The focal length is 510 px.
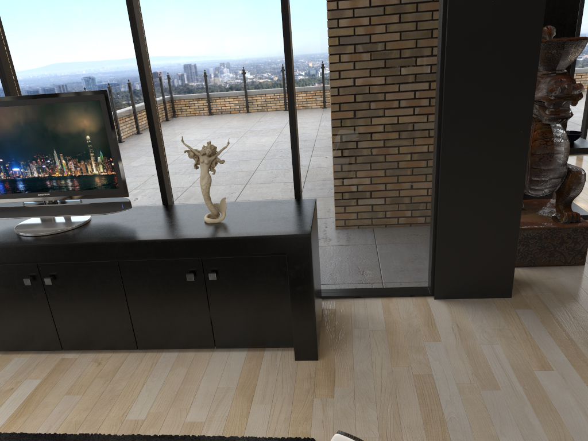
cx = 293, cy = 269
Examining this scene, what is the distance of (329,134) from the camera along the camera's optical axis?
120 inches

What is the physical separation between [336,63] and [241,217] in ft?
3.41

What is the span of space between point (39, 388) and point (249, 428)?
1.23 m

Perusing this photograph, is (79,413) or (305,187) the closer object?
(79,413)

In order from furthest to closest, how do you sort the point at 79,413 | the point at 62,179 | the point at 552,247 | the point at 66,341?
the point at 552,247
the point at 66,341
the point at 62,179
the point at 79,413

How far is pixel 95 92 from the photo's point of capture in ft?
8.49

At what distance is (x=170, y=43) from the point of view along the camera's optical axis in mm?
2916

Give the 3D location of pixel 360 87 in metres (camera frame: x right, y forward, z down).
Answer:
(0.39, 2.93, -1.05)

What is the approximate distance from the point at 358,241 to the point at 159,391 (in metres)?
1.54

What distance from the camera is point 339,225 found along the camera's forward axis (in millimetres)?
3280

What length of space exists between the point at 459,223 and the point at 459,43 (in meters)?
1.01

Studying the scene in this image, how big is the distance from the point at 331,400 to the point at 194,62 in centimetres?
205

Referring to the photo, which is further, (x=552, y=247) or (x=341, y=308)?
(x=552, y=247)

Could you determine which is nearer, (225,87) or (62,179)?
(62,179)

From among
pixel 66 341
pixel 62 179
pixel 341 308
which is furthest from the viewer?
pixel 341 308

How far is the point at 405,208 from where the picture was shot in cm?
319

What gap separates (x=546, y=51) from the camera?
327cm

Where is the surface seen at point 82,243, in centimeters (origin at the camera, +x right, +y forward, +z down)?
(-108, 261, -13)

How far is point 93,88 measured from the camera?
306 cm

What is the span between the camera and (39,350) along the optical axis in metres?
3.02

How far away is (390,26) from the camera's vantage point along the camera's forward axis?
9.14 feet

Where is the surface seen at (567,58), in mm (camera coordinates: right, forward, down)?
(1775, 3288, -1367)

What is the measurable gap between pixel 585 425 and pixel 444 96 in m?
1.80
